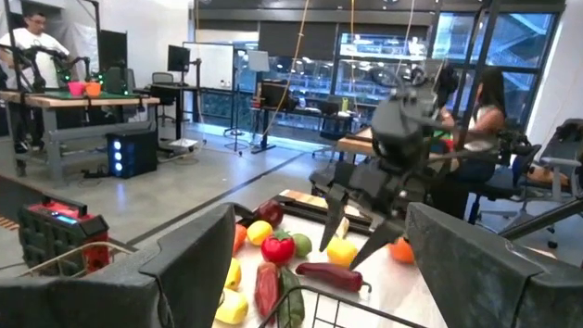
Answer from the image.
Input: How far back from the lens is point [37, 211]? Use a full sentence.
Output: The photo places point [37, 211] at a depth of 1.60 meters.
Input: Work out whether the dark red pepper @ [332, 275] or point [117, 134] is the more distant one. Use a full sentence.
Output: Of the two, the dark red pepper @ [332, 275] and point [117, 134], the farther is point [117, 134].
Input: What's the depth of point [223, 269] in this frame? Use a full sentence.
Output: Point [223, 269] is at a depth of 0.09 meters.
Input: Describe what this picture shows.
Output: A robot gripper and another robotic arm are over a table of colourful fruit and vegetables in a large workspace, with people and desks in the background.
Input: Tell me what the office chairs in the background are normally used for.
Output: Sitting on
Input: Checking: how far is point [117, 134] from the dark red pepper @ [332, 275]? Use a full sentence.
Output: The real-world distance between point [117, 134] and the dark red pepper @ [332, 275] is approximately 3.14 meters.
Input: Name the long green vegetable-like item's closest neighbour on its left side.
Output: A long dark red pepper
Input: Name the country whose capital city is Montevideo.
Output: Montevideo is the capital of Uruguay.
